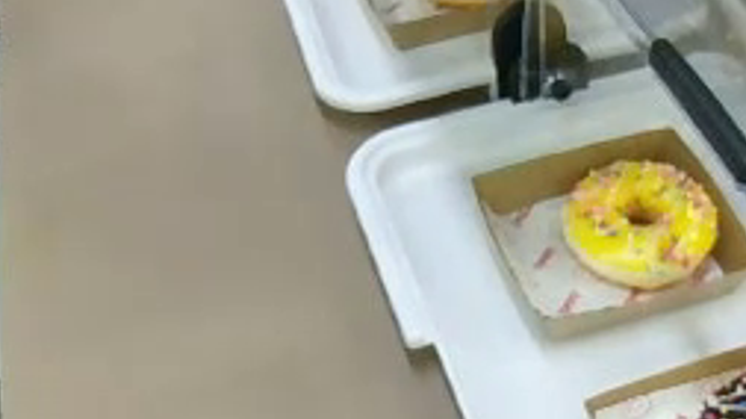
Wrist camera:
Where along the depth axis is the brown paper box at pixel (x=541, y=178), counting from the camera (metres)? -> The brown paper box at pixel (x=541, y=178) sits about 0.686 metres away.
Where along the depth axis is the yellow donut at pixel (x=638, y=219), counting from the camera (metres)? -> The yellow donut at pixel (x=638, y=219) sits about 0.654 metres away.
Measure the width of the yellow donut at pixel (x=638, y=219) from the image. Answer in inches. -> 3.7 inches wide.
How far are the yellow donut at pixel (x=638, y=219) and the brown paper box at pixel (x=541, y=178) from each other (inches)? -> Close to 2.8 inches.
